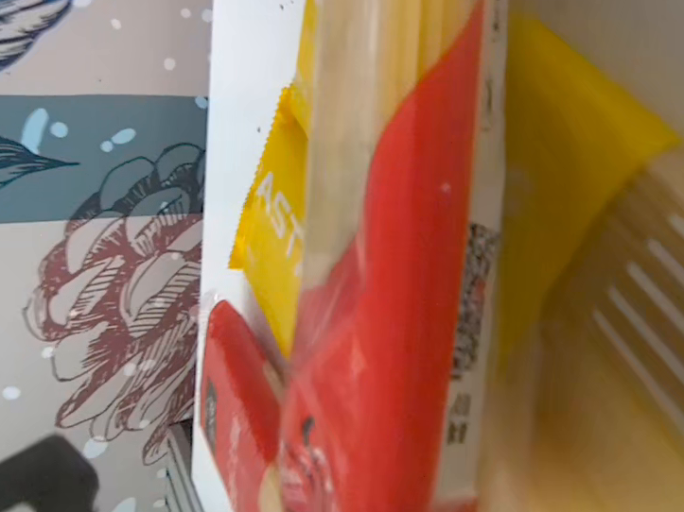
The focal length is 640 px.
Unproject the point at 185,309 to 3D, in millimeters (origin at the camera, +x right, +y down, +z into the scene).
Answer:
(-125, 37, 541)

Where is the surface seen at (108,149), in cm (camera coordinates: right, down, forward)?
(-16.4, -7.4, 46.2)

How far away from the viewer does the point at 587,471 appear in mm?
125

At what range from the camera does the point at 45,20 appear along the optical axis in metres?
0.41

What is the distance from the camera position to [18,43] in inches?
16.21

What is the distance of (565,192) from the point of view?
0.12m

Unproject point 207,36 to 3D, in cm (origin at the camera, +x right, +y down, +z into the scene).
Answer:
(-9.6, -15.2, 45.9)

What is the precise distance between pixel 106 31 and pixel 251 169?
0.17 m

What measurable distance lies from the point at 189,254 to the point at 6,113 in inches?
6.36

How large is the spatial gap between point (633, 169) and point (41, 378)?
0.50 meters

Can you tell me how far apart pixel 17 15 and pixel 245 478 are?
303 millimetres

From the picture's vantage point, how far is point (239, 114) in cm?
36.0

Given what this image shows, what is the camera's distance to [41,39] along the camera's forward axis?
41.6 cm

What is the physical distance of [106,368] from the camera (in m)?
0.53

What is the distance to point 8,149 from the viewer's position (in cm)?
43.5

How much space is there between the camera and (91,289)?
50.0 centimetres
